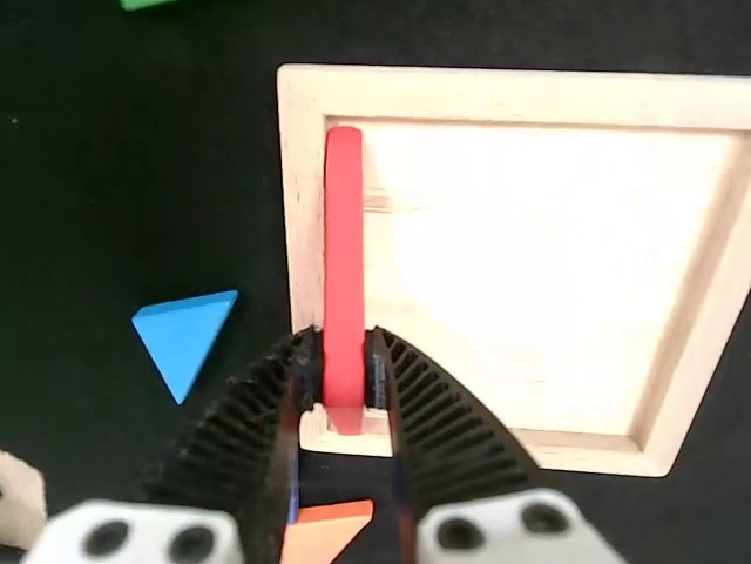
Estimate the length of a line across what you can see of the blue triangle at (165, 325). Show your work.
True span ≈ 2.5 cm
Edges: (137, 311), (209, 348)
Span in the image = √((209 − 137)² + (348 − 311)²) = 81 px
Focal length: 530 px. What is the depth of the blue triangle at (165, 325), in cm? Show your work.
Depth = focal length × true span ÷ span in the image = 530 × 2.5 ÷ 81 = 16.4 cm
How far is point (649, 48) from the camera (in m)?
0.127
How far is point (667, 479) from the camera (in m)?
0.196
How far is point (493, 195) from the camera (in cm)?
14.6
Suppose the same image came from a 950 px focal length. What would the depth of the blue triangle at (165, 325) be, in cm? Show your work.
Depth = focal length × true span ÷ span in the image = 950 × 2.5 ÷ 81 = 29.3 cm
